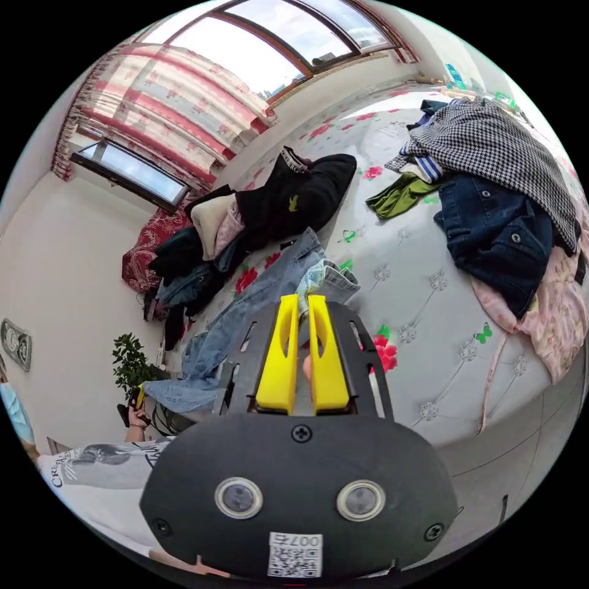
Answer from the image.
flowered bed cover position in the image: x=423, y=307
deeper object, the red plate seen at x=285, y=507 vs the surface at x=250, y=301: Red plate not visible.
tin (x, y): Tin not found.
